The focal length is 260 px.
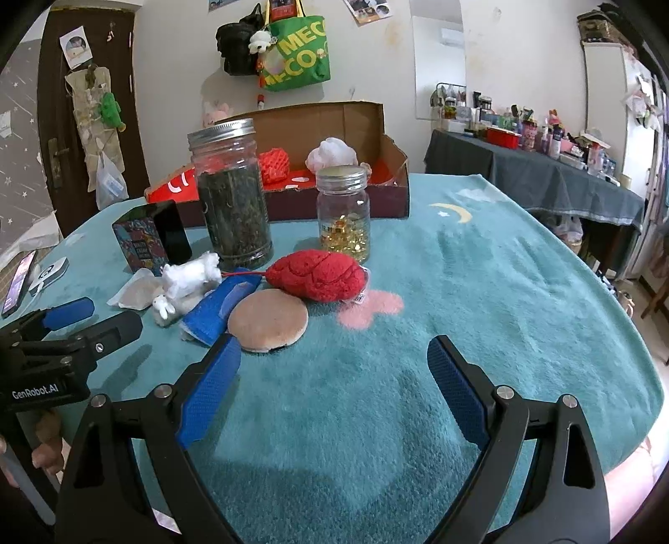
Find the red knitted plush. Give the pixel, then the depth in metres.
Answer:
(316, 274), 0.162 metres

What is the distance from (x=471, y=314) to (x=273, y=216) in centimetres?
23.9

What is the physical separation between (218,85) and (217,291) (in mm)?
1495

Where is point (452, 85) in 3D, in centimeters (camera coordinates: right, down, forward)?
(63.9, -96.0, 101.0)

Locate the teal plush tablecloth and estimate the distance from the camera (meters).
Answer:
(481, 268), 0.201 meters

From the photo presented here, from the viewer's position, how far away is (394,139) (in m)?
1.23

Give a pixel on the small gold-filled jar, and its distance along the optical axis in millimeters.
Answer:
(344, 209), 192 millimeters

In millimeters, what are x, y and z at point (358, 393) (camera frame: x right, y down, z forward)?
(14, 65, 121)

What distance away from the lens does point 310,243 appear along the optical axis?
0.26 m

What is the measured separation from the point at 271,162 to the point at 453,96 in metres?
1.22

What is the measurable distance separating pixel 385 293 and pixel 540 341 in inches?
4.79

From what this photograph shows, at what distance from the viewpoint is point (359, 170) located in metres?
0.19

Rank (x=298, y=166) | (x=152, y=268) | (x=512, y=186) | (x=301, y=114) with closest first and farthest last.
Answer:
1. (x=152, y=268)
2. (x=301, y=114)
3. (x=298, y=166)
4. (x=512, y=186)

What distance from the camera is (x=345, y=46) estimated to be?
3.129 ft

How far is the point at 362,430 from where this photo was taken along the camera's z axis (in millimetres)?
103

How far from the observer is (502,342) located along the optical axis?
0.13 m

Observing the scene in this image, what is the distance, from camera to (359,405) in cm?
11.5

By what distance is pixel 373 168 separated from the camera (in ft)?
1.58

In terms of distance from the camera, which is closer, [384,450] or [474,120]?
[384,450]

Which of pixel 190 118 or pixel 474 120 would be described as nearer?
pixel 474 120
